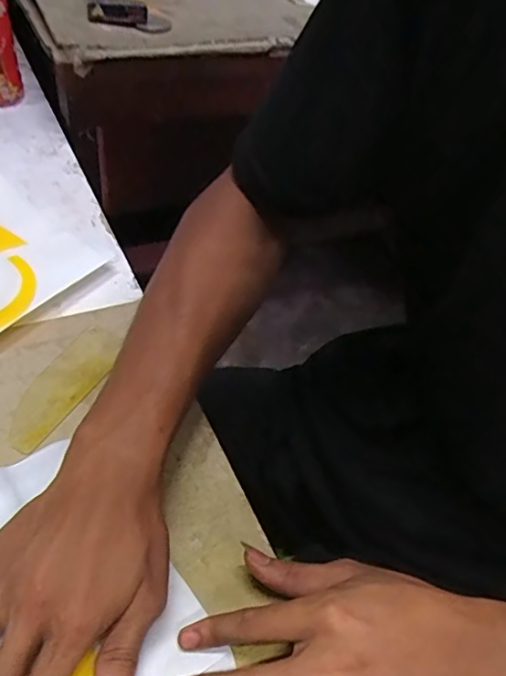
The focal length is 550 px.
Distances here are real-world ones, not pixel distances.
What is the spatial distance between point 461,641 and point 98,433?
0.218 metres

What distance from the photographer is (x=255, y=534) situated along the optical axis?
33.0 cm

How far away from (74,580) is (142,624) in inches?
1.70

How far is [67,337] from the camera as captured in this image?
1.413 ft

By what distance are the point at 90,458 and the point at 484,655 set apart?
22.6 centimetres

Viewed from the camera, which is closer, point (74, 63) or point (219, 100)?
point (74, 63)

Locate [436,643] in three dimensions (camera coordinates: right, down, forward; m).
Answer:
(0.091, 0.154, 0.256)

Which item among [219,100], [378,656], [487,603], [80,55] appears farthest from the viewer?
[219,100]

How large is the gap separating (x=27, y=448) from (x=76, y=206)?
0.282m

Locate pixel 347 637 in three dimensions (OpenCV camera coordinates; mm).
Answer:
(46, 146, 246)

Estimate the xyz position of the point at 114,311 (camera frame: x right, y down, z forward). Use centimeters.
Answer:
(-11.6, -1.7, 45.8)

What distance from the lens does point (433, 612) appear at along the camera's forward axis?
0.872ft

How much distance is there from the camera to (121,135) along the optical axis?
0.666 meters

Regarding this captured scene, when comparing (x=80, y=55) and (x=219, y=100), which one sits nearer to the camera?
(x=80, y=55)

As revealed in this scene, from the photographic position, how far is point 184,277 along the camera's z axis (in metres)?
0.365

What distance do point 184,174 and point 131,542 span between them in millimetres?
570

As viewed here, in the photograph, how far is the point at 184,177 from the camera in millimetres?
749

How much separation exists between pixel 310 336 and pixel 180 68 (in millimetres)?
1059

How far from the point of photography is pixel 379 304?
171.0 cm

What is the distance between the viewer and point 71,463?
287 millimetres

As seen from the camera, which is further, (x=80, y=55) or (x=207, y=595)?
(x=80, y=55)

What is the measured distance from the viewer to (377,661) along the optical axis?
0.243m

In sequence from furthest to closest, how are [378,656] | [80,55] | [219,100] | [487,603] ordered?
1. [219,100]
2. [80,55]
3. [487,603]
4. [378,656]
